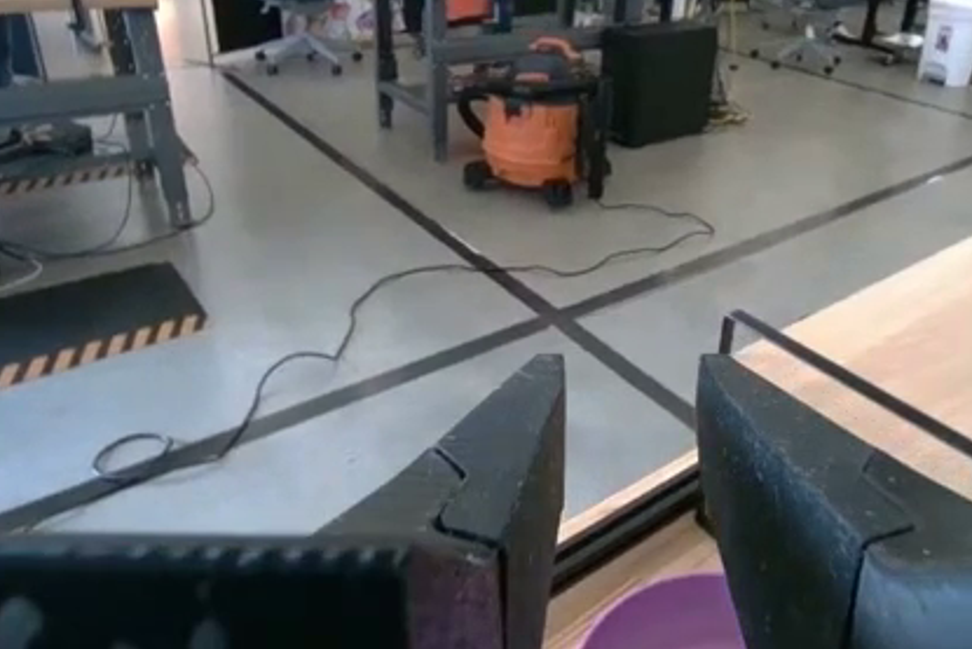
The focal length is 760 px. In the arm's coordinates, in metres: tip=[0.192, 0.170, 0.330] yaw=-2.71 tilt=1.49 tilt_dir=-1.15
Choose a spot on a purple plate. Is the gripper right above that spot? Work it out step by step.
Purple plate: pixel (668, 633)
Spot straight below the gripper: below the image
Error right in the image ≈ 0.063 m
Error up in the image ≈ 0.226 m
Image right, in the arm's axes = (cos(yaw), sin(yaw)) = (cos(-2.71), sin(-2.71)) = (-0.908, -0.418)
Image up, in the arm's axes = (-sin(yaw), cos(yaw)) = (0.418, -0.908)
Move = error right · image right + error up · image up = 0.063 · (-0.908, -0.418) + 0.226 · (0.418, -0.908) = (0.037, -0.232) m
New position = tip + move = (0.192, 0.170) + (0.037, -0.232) = (0.229, -0.062) m
Distance to move = √(0.037² + (-0.232)²) = 0.235 m
Lined up (within 0.02 m)? 0.235 ≥ 0.02, so no
